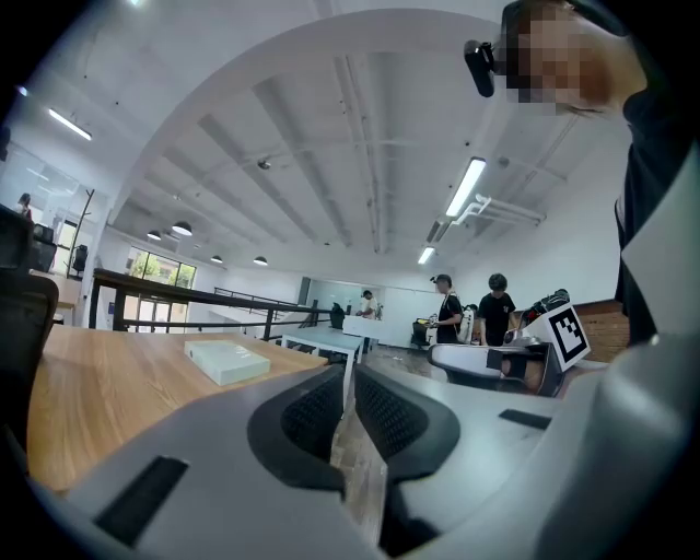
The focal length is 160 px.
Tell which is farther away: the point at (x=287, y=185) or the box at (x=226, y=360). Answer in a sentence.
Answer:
Seen from the camera, of the point at (x=287, y=185) and the box at (x=226, y=360) the further one is the point at (x=287, y=185).
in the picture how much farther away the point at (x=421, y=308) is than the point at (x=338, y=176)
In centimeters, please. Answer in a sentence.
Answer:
From the camera, the point at (x=421, y=308) is more distant than the point at (x=338, y=176) by 284 cm.
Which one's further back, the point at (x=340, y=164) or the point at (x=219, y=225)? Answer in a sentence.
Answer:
When the point at (x=340, y=164) and the point at (x=219, y=225) are compared by camera distance, the farther is the point at (x=219, y=225).
